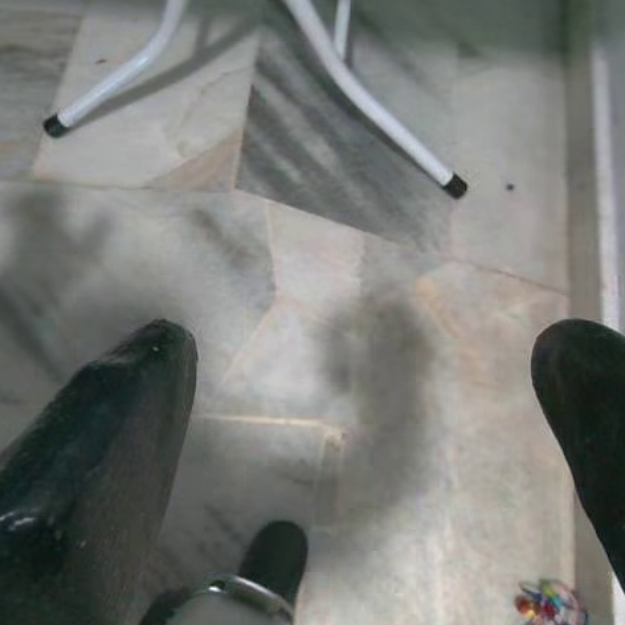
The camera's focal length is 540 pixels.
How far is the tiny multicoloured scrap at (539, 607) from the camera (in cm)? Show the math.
True span ≈ 7.7 cm
Edge pixels: (515, 607), (583, 607)
Span in pixels = 583 - 515 = 68 px
Distance from the camera = focal length · true span / span in pixels = 540 · 7.7 / 68 = 61.1 cm
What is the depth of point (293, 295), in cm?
73.5
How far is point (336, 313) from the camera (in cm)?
73.0
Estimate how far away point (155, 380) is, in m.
0.080
